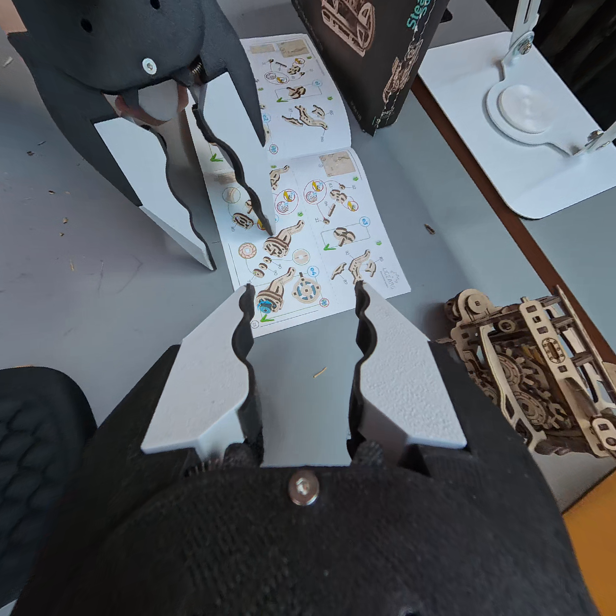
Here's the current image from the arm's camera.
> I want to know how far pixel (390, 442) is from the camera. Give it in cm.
roughly 6.6cm
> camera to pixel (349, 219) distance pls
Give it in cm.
roughly 22.9cm
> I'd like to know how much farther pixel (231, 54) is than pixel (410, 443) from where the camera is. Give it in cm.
roughly 7.6cm
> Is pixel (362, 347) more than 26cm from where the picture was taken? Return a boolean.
false
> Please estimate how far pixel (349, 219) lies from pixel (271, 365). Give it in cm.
roughly 14.2cm
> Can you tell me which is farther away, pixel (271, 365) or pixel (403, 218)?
pixel (403, 218)
